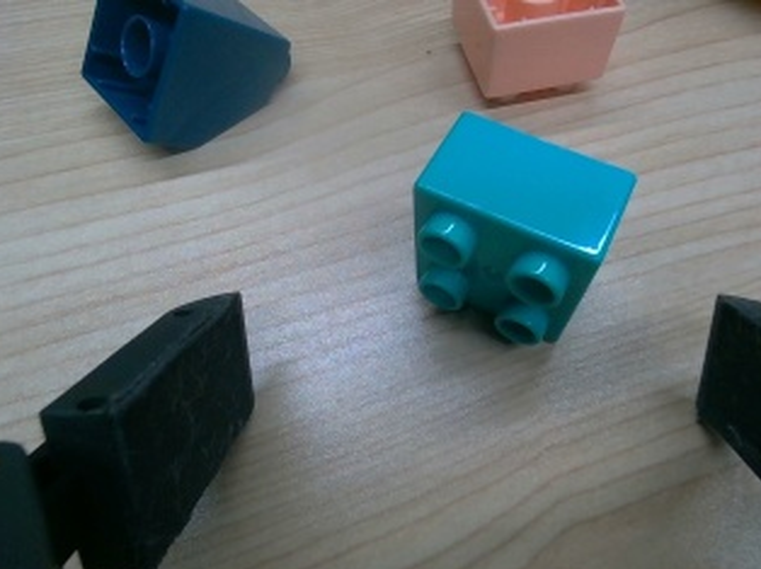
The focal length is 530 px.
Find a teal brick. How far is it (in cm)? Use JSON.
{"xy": [524, 228], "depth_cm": 8.1}
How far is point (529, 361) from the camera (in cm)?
10.4
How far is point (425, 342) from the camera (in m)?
0.106
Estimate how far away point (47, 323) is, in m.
0.108
